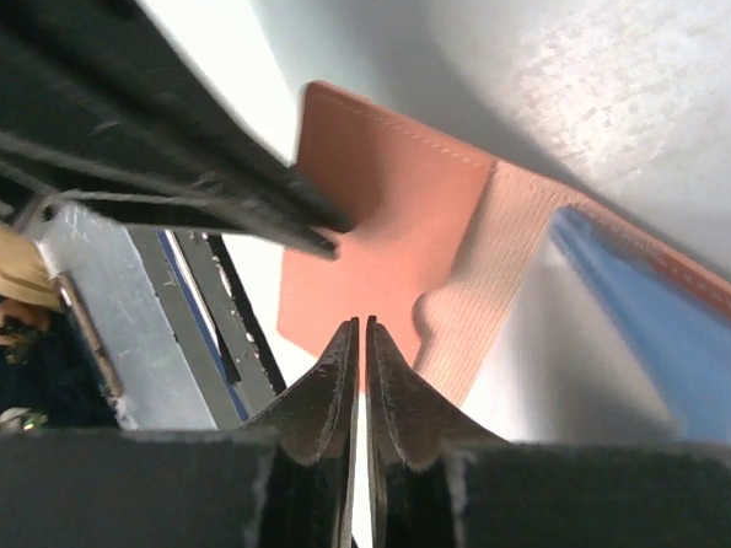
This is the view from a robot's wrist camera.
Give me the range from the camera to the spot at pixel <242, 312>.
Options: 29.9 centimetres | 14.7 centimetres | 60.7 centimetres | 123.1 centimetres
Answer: 29.9 centimetres
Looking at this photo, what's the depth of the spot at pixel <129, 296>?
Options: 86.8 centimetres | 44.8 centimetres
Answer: 44.8 centimetres
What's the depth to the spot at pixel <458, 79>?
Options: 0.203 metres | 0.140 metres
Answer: 0.140 metres
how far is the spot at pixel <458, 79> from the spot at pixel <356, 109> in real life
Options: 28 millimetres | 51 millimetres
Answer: 28 millimetres
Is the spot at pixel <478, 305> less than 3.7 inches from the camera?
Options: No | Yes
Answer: No
